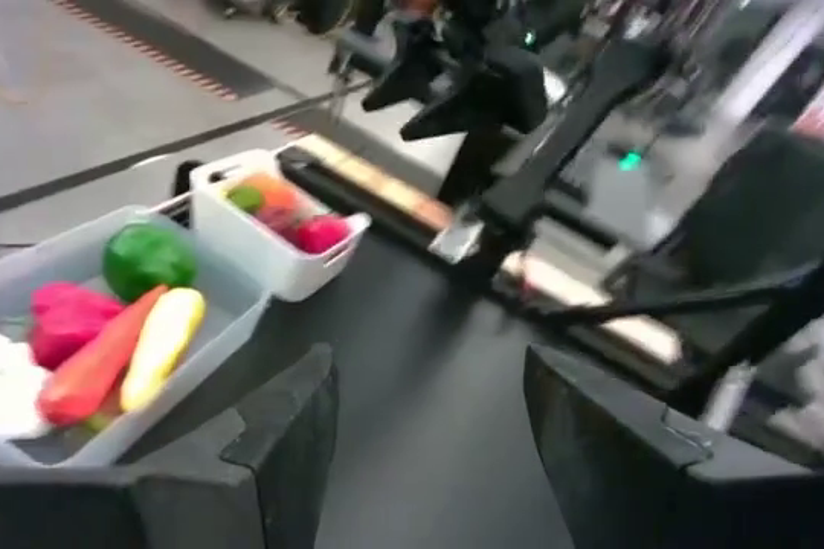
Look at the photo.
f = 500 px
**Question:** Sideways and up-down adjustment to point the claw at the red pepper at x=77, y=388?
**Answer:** Left: 24.3 cm, down: 14.5 cm.

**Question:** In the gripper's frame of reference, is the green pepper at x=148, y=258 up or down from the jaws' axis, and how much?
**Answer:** Down: 8.9 cm.

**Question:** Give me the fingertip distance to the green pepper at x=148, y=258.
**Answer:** 44.4 cm.

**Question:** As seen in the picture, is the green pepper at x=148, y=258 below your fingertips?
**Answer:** No.

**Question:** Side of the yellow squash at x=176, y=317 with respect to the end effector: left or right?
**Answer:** Left.

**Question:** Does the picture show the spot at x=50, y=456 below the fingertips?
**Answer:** Yes.

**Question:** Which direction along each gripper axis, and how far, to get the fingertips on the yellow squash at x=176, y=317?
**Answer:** Left: 19.9 cm, down: 12.5 cm, forward: 30.0 cm.

